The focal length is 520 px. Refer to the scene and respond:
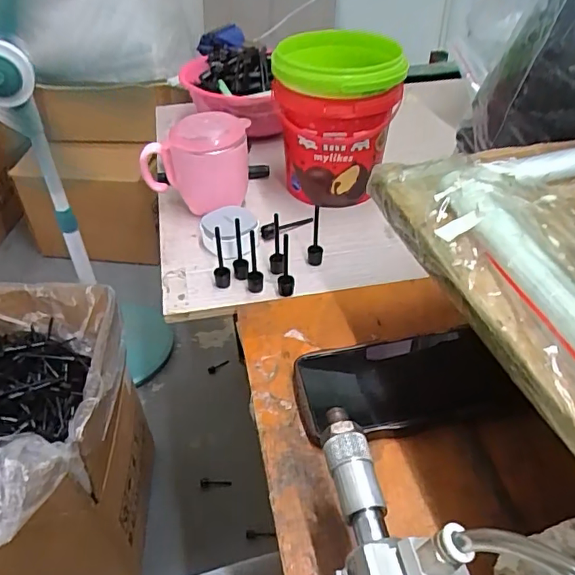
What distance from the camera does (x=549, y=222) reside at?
0.979 feet

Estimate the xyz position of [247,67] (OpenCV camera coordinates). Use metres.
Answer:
(-0.051, -0.285, 0.675)

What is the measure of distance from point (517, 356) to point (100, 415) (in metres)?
0.601

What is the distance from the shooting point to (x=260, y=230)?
1.760 feet

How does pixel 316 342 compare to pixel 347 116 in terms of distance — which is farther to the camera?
pixel 347 116

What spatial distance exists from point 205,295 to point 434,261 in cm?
24.5

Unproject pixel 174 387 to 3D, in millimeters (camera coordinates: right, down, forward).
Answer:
(-281, 250, 1304)

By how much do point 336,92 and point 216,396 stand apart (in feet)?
3.043

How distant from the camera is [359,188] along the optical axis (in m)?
0.571

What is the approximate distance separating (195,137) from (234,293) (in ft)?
0.542

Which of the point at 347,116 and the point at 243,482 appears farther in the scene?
the point at 243,482

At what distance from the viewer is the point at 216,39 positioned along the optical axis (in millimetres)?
825

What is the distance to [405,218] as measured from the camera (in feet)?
1.092

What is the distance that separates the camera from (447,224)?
30.7cm

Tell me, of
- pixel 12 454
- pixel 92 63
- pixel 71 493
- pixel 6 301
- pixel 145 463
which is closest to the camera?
pixel 12 454

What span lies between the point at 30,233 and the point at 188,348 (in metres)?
0.679

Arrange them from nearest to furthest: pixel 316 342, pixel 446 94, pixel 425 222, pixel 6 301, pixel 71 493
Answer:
pixel 425 222 → pixel 316 342 → pixel 71 493 → pixel 446 94 → pixel 6 301

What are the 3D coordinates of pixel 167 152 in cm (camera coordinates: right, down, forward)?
(-12.5, -14.0, 54.4)

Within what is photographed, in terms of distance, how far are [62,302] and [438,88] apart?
2.356 feet

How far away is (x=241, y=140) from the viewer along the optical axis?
1.743 feet

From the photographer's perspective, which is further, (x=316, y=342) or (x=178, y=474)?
(x=178, y=474)

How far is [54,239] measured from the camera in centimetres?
161.0

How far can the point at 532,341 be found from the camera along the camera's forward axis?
237 mm
